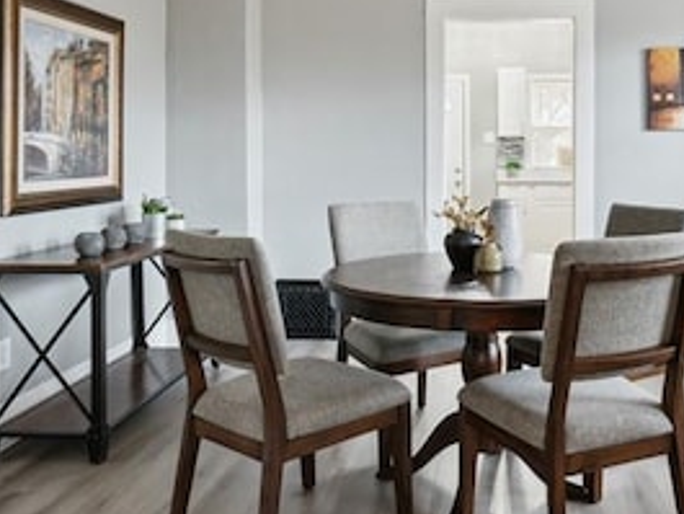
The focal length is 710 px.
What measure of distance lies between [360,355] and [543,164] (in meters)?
5.33

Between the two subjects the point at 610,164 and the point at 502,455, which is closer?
the point at 502,455

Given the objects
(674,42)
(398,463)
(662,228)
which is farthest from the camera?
(674,42)

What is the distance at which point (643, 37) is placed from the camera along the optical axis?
415 cm

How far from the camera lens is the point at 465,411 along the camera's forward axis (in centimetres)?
219

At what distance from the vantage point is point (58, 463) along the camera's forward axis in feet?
10.3

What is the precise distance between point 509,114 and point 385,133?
3.39 meters

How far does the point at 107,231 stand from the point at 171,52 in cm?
155

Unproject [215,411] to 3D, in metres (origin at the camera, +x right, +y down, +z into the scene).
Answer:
(-0.34, 0.43, 2.24)

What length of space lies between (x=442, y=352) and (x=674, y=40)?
9.13 feet

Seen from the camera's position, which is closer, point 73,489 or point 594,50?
point 73,489

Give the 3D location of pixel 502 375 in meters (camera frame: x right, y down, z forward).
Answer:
(0.51, 0.36, 2.21)

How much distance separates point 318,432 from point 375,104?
113 inches

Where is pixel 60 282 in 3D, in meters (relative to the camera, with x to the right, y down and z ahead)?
(-1.22, 0.09, 3.54)

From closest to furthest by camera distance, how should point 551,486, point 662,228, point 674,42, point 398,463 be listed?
point 551,486, point 398,463, point 662,228, point 674,42

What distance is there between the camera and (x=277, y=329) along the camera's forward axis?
6.71ft

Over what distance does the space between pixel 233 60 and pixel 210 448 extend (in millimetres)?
2320

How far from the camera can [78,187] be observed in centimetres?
366

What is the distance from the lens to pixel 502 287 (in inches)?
89.6

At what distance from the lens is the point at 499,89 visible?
7.49 metres

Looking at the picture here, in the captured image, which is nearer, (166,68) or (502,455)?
(502,455)

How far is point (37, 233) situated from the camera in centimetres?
341

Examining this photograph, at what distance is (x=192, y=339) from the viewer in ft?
7.43
